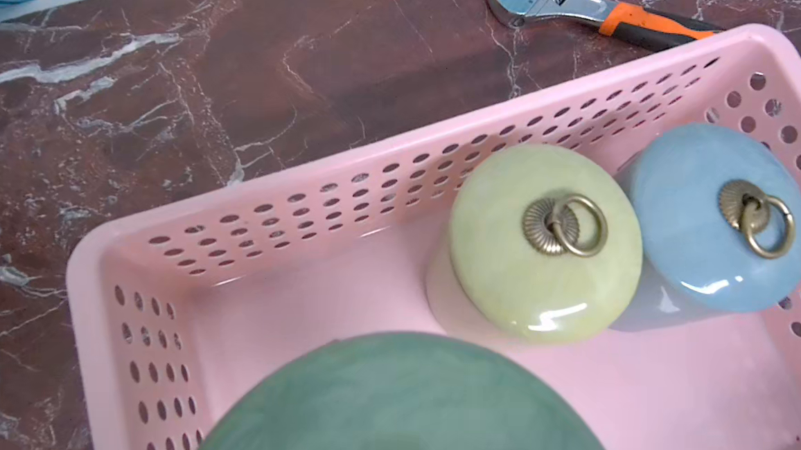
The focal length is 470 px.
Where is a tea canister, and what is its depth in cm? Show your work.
Position in the image: (718, 200)
Endpoints: (711, 316), (716, 126)
Size in pixels = sqrt((716 - 711)^2 + (316 - 126)^2) = 190 px
Real size ≈ 7.9 cm
Depth = focal length * real size / size in pixels = 470 * 7.9 / 190 = 19.5 cm
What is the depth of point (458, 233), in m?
0.19
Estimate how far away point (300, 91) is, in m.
0.30
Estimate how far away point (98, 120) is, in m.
0.28
